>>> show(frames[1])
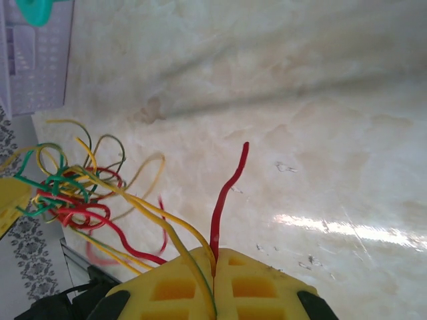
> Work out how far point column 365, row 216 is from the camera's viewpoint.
About 15.8 cm from the camera.
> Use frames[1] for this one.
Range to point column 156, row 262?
It's about 35.6 cm away.
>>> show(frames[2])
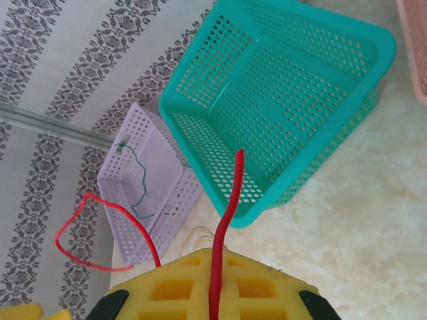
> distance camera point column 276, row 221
Point column 276, row 221 sits about 39.3 cm away.
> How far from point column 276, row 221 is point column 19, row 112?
Straight line: 76.0 cm.
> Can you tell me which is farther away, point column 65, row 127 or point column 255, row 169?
Point column 65, row 127 is the more distant one.
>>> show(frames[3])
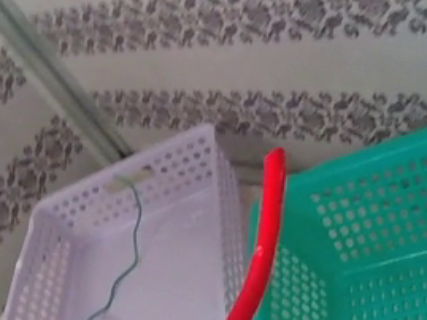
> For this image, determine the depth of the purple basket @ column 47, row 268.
Depth: 73.1 cm.
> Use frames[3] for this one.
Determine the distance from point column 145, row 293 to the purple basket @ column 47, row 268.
Best guess: 13.2 cm.
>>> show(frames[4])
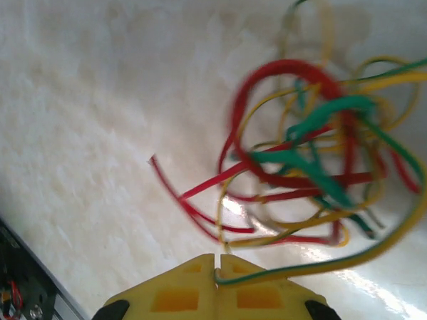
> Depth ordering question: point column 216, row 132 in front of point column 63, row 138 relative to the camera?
yes
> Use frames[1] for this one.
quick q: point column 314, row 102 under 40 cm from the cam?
yes
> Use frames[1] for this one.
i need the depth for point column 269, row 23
It's about 17.0 cm away.
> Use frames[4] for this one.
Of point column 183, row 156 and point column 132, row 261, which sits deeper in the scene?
My answer is point column 132, row 261.
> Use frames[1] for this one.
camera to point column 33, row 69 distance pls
Around 37.0 cm.
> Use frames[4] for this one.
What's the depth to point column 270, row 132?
I'd estimate 14.5 cm.
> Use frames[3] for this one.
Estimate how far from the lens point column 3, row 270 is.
I'd estimate 86.2 cm.
